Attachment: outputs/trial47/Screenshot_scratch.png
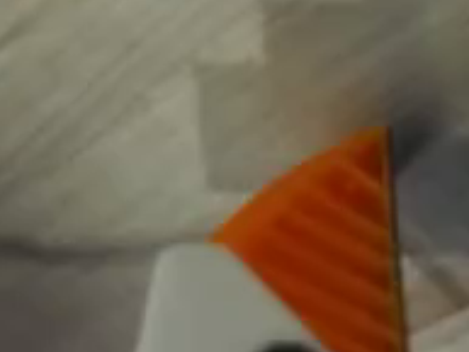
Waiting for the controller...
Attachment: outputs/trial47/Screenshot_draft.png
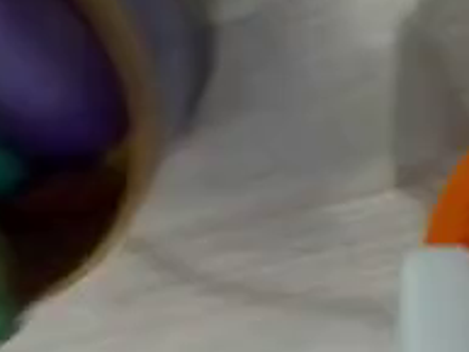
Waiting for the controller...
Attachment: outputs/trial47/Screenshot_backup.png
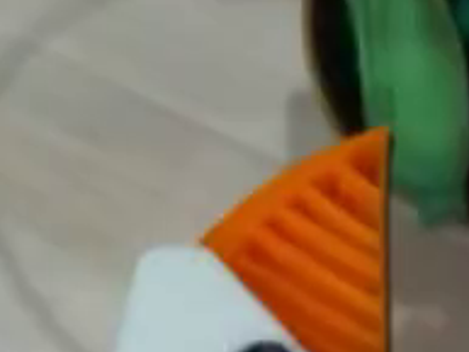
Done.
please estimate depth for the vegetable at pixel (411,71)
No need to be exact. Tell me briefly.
28 centimetres, roughly.

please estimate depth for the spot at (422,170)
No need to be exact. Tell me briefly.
About 27 centimetres from the camera.

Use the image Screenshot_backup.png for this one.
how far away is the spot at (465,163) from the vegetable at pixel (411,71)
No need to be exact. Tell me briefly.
About 3 centimetres.

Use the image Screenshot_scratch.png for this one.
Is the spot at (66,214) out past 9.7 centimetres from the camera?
yes

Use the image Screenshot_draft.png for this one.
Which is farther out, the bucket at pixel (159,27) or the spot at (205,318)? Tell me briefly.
Probably the spot at (205,318).

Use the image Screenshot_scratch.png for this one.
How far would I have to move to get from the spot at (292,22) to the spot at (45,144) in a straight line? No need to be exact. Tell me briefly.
Looks like 6 centimetres.

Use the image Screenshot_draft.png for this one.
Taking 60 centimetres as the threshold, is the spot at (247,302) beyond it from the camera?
no

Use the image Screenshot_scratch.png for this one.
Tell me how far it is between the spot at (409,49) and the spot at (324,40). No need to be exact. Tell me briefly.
Just about 2 centimetres.

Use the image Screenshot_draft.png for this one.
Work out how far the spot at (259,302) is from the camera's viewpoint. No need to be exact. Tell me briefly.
37 centimetres from the camera.

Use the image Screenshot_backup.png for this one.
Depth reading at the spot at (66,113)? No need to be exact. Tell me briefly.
Roughly 40 centimetres.

